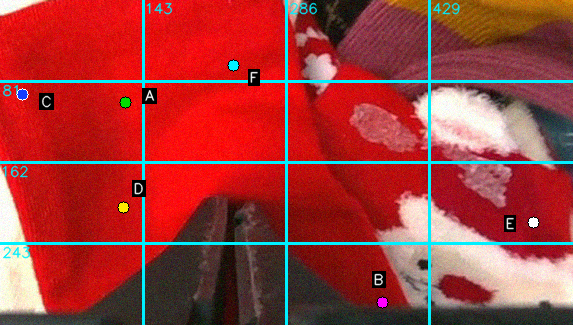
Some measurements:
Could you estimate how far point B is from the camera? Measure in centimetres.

13.9 cm

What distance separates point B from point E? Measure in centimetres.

4.6 cm

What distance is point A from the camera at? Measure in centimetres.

14.5 cm

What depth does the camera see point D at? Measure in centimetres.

14.6 cm

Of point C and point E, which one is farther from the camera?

point E

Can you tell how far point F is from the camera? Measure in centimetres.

15.0 cm

